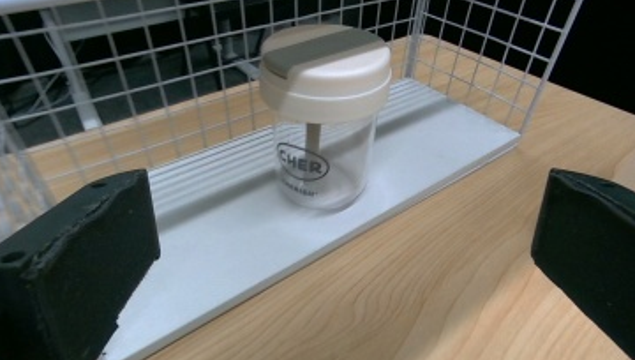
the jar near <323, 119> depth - 22.1 centimetres
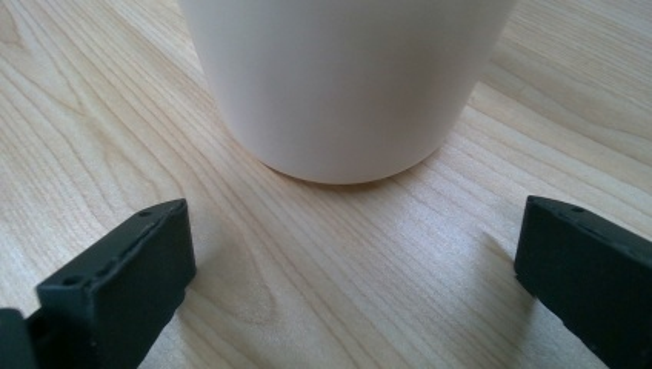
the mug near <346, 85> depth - 6.3 centimetres
